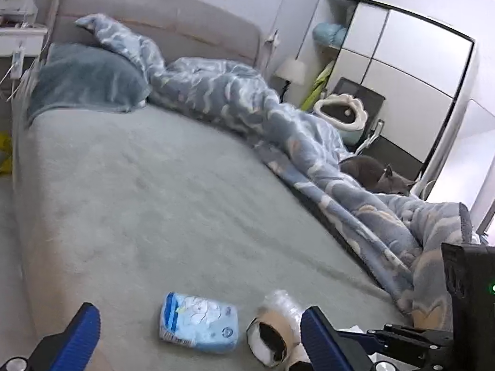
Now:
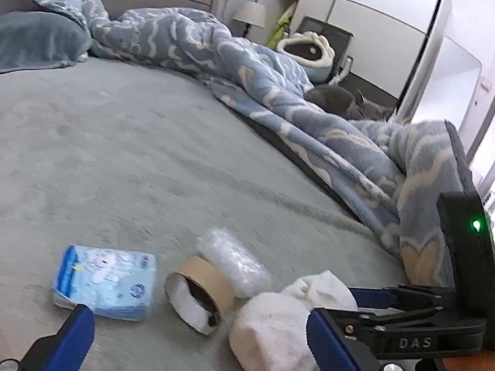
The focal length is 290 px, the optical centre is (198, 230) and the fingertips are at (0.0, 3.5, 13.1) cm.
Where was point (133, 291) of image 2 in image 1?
[224, 332]
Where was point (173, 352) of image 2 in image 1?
out of view
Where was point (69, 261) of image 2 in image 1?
[171, 305]
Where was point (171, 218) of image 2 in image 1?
[241, 277]
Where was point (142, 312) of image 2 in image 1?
[230, 348]
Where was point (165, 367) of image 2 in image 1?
out of view
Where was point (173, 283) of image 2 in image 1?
[252, 328]
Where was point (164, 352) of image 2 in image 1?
out of view
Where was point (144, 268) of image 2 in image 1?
[228, 316]
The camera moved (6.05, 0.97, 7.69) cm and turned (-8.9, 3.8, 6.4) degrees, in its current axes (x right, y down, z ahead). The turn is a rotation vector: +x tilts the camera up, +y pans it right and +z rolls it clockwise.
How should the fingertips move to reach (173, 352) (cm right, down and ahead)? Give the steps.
In image 1: out of view, so can't triangulate
Depth by eye ≈ 18.6 cm
Right of the camera ≈ -1.7 cm
Down from the camera ≈ 8.4 cm
Offset = (right, down, depth) - fingertips = (-1.7, 8.4, 18.6) - (0.0, 3.5, 13.1) = (-1.7, 4.9, 5.5) cm
If I closed now, would that point be between the fingertips? no
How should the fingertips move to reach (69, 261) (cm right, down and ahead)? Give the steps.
In image 1: (171, 305)
Lens distortion: too large to triangulate
Depth by eye ≈ 20.5 cm
Right of the camera ≈ -9.8 cm
Down from the camera ≈ 2.4 cm
Offset = (right, down, depth) - fingertips = (-9.8, 2.4, 20.5) - (0.0, 3.5, 13.1) = (-9.8, -1.1, 7.4) cm
If I closed now, would that point be between the fingertips? no
